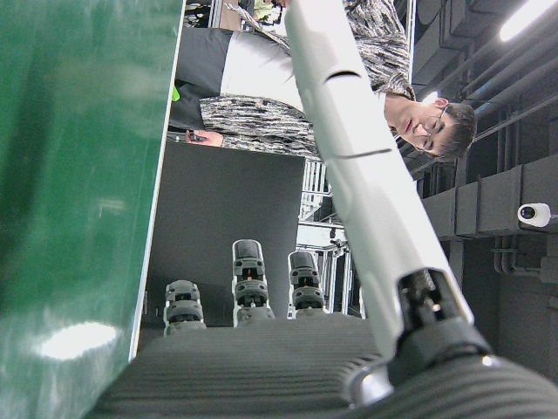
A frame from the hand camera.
depth of pixel (85,288) (cm)	16
farther object (pixel (309,69) | pixel (435,310))	pixel (309,69)
pixel (316,346) camera depth (cm)	9
camera-to-pixel (147,178) distance (cm)	28
